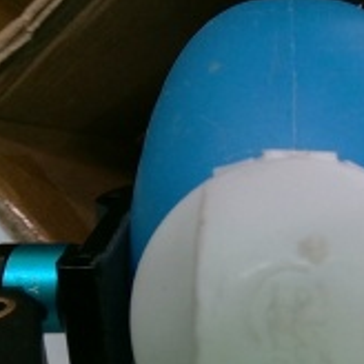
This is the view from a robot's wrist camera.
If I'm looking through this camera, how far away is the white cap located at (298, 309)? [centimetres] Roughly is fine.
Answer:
5 centimetres
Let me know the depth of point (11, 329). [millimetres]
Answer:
68 millimetres
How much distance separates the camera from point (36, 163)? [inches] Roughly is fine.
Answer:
5 inches
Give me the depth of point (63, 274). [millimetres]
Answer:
77 millimetres
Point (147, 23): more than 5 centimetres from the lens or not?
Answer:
yes
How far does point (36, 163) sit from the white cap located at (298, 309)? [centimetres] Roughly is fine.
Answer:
9 centimetres
